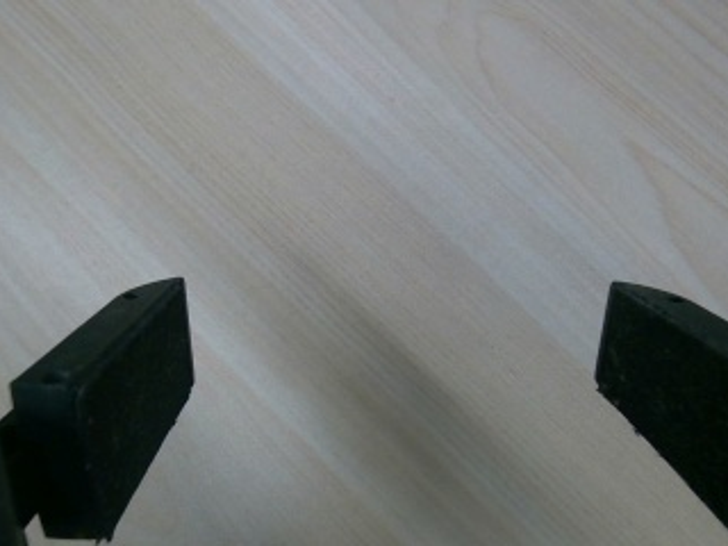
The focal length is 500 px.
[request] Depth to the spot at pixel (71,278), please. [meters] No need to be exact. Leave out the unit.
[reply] 0.16
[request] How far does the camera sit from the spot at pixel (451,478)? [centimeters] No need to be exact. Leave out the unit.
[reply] 16
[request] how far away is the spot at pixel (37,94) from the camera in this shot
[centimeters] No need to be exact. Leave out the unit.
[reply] 17
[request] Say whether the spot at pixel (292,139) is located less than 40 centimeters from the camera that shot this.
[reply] Yes.
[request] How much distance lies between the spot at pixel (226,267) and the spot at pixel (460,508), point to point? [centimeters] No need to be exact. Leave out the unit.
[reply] 11
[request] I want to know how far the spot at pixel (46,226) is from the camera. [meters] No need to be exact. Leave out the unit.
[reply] 0.16
